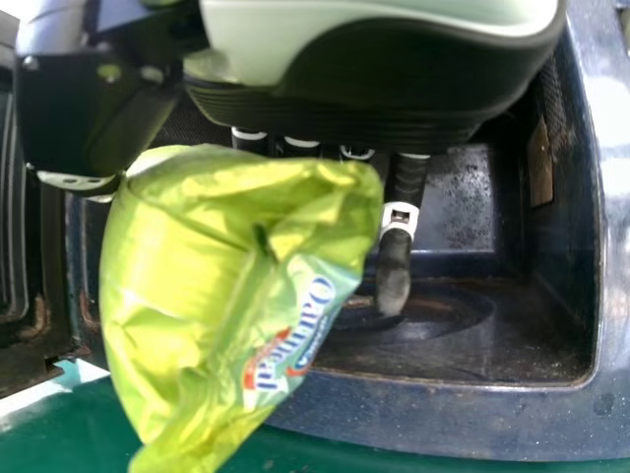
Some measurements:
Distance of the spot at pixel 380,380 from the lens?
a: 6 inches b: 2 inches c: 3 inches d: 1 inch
a

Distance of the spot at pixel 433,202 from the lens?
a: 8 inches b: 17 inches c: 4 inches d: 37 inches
b

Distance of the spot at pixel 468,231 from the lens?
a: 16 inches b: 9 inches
a

